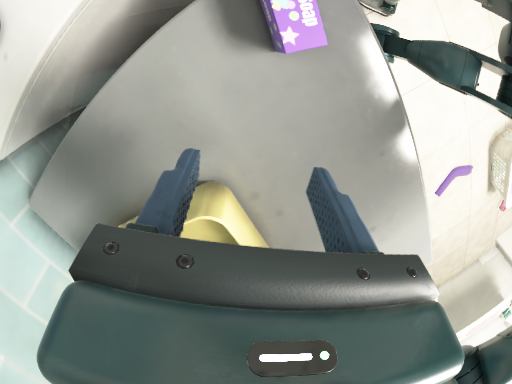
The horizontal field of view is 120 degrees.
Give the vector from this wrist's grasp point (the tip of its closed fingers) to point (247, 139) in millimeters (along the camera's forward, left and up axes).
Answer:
(113, 9, 45)

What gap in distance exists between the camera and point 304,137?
265 millimetres

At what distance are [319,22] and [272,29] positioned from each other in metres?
0.048

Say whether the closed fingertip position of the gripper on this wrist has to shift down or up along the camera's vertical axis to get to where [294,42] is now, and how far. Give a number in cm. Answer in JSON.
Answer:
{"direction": "up", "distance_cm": 9.9}

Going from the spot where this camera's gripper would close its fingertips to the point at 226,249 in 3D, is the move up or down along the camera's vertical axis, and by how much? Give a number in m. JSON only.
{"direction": "down", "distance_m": 0.028}

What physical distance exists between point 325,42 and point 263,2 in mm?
69

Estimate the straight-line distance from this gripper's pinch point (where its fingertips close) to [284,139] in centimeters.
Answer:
12.7

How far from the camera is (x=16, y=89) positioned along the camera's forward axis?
0.196 meters

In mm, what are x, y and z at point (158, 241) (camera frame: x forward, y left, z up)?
(62, 26, -13)

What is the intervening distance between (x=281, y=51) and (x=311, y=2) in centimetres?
4.9

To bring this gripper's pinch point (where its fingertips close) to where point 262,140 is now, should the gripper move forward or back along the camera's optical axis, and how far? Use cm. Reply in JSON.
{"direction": "forward", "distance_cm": 11.4}

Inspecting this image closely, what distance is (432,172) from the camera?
1291mm

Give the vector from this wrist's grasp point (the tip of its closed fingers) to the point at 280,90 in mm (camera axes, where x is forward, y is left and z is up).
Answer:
(83, -25, 92)

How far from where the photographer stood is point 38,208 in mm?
308

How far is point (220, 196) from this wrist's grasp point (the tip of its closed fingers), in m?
0.124

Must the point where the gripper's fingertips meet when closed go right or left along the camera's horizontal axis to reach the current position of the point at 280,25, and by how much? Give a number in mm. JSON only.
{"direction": "right", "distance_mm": 18}

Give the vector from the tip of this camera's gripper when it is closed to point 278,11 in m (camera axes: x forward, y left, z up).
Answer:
(-0.009, -0.016, 0.119)

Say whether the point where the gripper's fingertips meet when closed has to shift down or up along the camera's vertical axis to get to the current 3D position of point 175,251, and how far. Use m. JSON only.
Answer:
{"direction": "down", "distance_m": 0.028}

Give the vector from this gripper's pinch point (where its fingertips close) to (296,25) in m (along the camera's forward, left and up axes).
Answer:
(-0.002, -0.030, 0.111)

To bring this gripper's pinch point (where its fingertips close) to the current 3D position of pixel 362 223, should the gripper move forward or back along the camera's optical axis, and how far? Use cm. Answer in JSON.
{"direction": "back", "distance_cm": 4.5}
